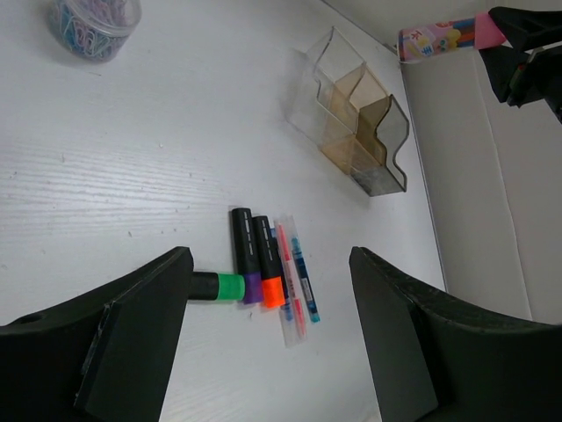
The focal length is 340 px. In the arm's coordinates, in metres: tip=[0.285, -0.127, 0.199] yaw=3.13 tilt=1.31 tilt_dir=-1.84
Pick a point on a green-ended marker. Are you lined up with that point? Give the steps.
Green-ended marker: at (209, 286)
Going straight down, the gripper lands at: (117, 288)
Error right in the image ≈ 0.079 m
Error up in the image ≈ 0.007 m
Image right, in the arm's axes = (cos(yaw), sin(yaw)) = (cos(3.13), sin(3.13)) = (-1.000, 0.012)
Image up, in the arm's axes = (-sin(yaw), cos(yaw)) = (-0.012, -1.000)
Move = error right · image right + error up · image up = 0.079 · (-1.000, 0.012) + 0.007 · (-0.012, -1.000) = (-0.079, -0.006) m
Target = tip + move = (0.285, -0.127) + (-0.079, -0.006) = (0.206, -0.133) m
Length of the move = √((-0.079)² + (-0.006)²) = 0.079 m
Lined up (within 0.02 m)? 0.079 ≥ 0.02, so no
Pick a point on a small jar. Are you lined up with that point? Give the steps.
Small jar: at (92, 28)
Going straight down, the gripper lands at: (117, 288)
Error right in the image ≈ -0.061 m
Error up in the image ≈ 0.193 m
Image right, in the arm's axes = (cos(yaw), sin(yaw)) = (cos(3.13), sin(3.13)) = (-1.000, 0.012)
Image up, in the arm's axes = (-sin(yaw), cos(yaw)) = (-0.012, -1.000)
Move = error right · image right + error up · image up = -0.061 · (-1.000, 0.012) + 0.193 · (-0.012, -1.000) = (0.059, -0.194) m
Target = tip + move = (0.285, -0.127) + (0.059, -0.194) = (0.344, -0.321) m
Length of the move = √(0.059² + (-0.194)²) = 0.203 m
Lined up (within 0.02 m)? 0.203 ≥ 0.02, so no
